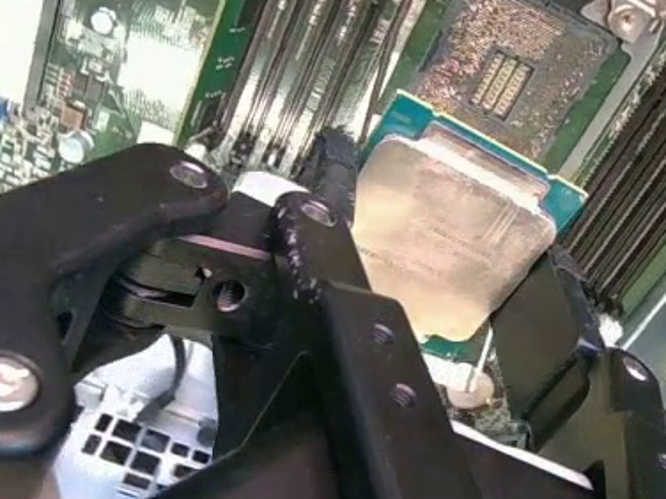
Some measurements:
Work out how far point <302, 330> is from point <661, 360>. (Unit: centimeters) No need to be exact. 19
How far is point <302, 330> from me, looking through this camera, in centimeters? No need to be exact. 9
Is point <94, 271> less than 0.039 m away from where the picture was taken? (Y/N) N
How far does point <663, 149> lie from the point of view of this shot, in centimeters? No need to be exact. 23
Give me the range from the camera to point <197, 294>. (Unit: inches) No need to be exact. 4
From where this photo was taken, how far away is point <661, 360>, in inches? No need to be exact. 9
